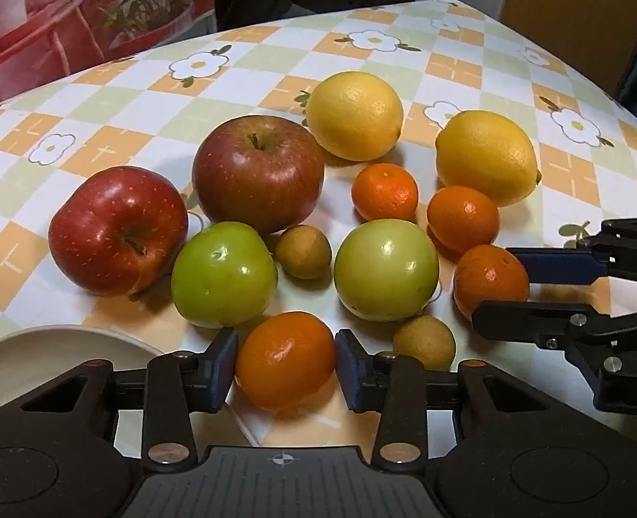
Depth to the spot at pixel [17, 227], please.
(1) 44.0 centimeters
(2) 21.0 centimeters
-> 2
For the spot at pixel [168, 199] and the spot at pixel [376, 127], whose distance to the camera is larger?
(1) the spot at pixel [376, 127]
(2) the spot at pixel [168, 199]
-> 1
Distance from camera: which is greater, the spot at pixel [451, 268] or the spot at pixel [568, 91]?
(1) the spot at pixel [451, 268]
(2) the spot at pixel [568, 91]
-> 2
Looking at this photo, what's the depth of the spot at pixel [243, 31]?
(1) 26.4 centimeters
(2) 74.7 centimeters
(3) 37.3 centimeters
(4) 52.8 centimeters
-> 3
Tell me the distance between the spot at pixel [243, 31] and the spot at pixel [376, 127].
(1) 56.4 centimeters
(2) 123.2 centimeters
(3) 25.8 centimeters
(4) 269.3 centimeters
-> 3
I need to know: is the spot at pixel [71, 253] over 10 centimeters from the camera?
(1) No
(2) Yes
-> 2
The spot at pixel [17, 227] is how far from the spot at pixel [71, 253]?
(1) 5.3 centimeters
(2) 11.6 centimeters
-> 2
